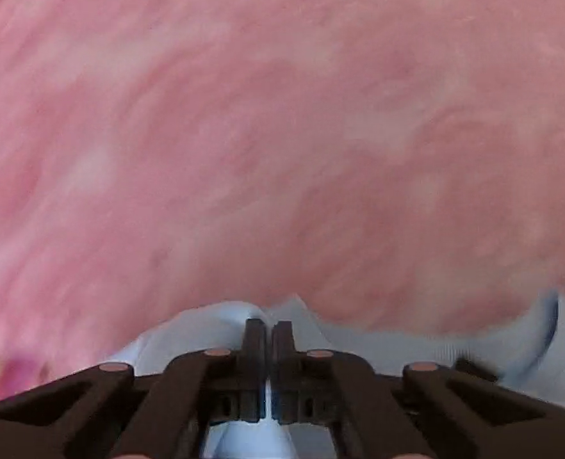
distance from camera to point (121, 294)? Looks like 25.2 centimetres.
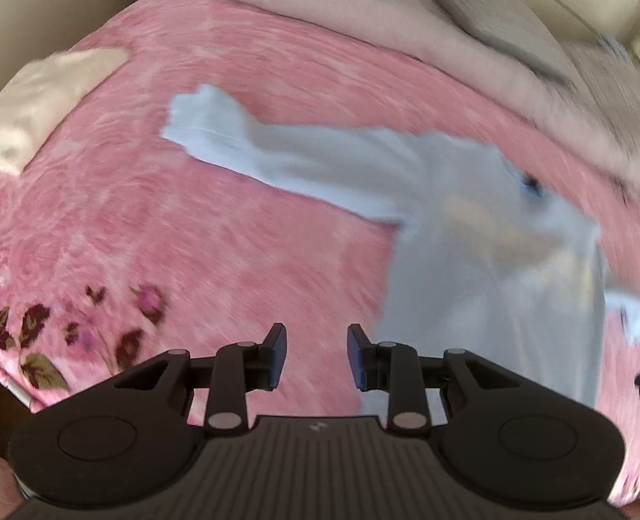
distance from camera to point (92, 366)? Looks like 27.3 centimetres.
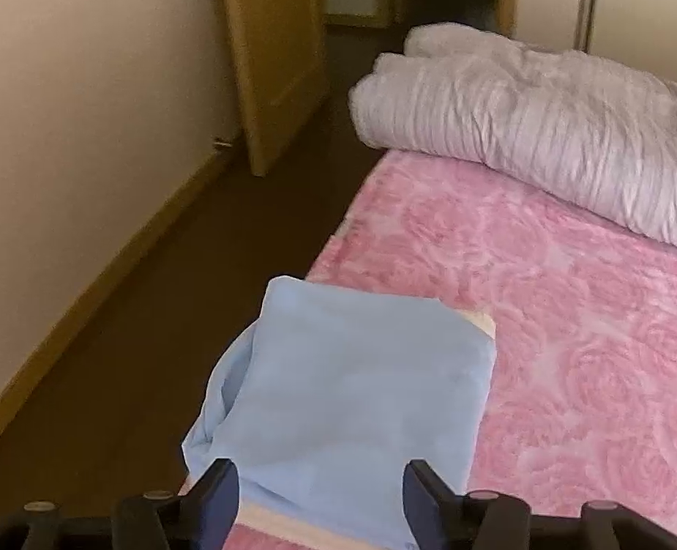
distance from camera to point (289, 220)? Looks like 171.3 centimetres.
